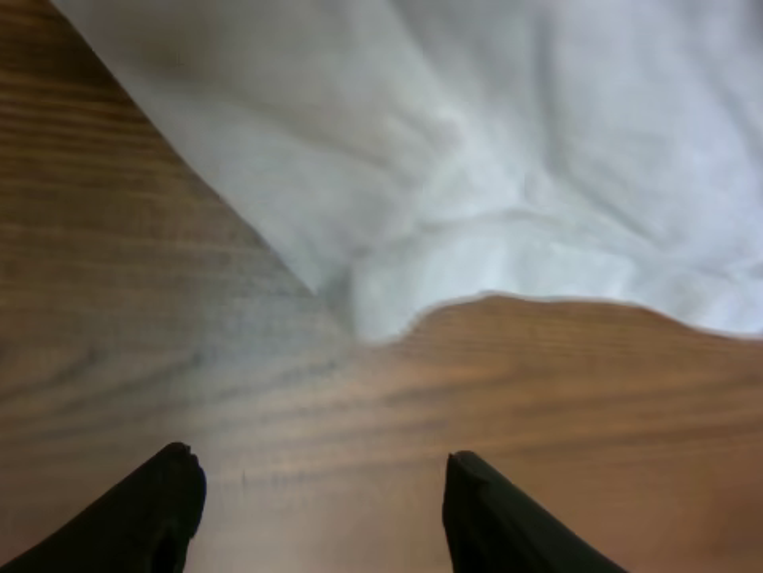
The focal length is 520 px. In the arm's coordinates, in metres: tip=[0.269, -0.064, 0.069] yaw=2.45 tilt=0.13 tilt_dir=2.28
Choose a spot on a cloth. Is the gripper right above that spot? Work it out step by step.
Cloth: pixel (552, 150)
Where the gripper would land: (288, 280)
Offset right in the image ~ 0.081 m
Offset up in the image ~ 0.041 m
Image right, in the arm's axes = (cos(yaw), sin(yaw)) = (cos(2.45), sin(2.45)) = (-0.770, 0.638)
Image up, in the arm's axes = (-sin(yaw), cos(yaw)) = (-0.638, -0.770)
Move = offset right * image right + offset up * image up = 0.081 * (-0.770, 0.638) + 0.041 * (-0.638, -0.770) = (-0.089, 0.020) m
New position = tip + move = (0.269, -0.064) + (-0.089, 0.020) = (0.180, -0.044) m
Distance to move = sqrt((-0.089)**2 + 0.020**2) = 0.091 m
Lined up (within 0.02 m)? 0.091 >= 0.02, so no
